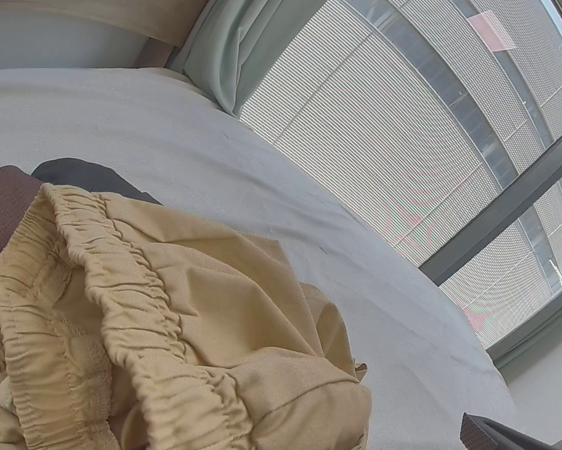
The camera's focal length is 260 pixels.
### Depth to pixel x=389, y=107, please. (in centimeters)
104.9 cm

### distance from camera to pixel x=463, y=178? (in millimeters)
1157 mm

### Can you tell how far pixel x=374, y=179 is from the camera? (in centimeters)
118.6 cm

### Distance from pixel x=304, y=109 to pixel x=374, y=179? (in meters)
0.442 m

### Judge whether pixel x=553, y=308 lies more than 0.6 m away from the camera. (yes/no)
yes

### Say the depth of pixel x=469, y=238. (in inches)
48.1 in

